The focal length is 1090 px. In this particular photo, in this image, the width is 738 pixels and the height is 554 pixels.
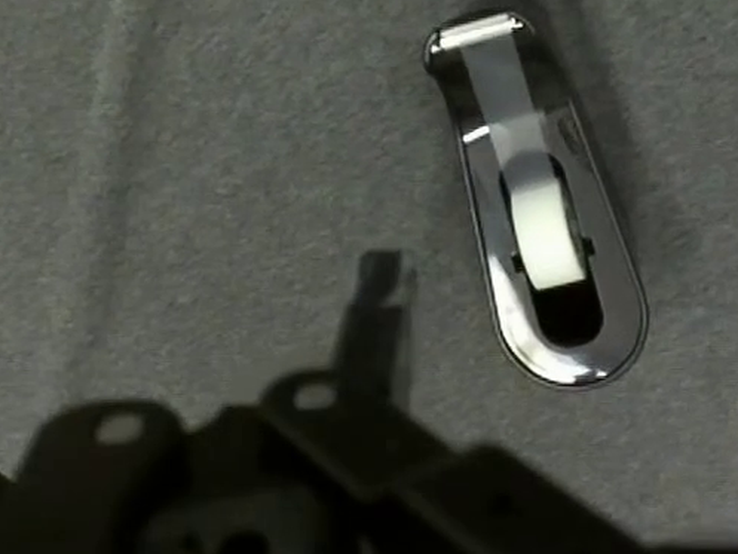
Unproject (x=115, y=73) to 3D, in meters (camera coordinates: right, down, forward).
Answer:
(-0.106, -0.087, 0.473)

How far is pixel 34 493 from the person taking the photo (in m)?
0.10

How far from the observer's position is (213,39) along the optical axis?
18.19 inches

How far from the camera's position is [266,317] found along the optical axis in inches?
20.90

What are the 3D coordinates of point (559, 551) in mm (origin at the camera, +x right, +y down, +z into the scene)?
(15, 21, 86)

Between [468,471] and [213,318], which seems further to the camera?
[213,318]

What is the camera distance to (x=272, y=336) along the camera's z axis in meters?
0.54

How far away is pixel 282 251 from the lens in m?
0.51

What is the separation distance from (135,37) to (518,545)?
0.41m

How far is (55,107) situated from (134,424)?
40.6 centimetres

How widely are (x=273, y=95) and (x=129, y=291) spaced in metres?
0.13

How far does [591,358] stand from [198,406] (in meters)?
0.22

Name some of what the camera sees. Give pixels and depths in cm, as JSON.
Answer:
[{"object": "tape dispenser", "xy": [547, 217], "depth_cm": 40.8}]

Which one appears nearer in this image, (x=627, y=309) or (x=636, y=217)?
(x=627, y=309)

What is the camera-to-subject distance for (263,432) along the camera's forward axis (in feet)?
0.38

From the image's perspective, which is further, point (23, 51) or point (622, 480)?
point (622, 480)

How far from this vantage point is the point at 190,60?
47.0cm

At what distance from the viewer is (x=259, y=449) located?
0.12m
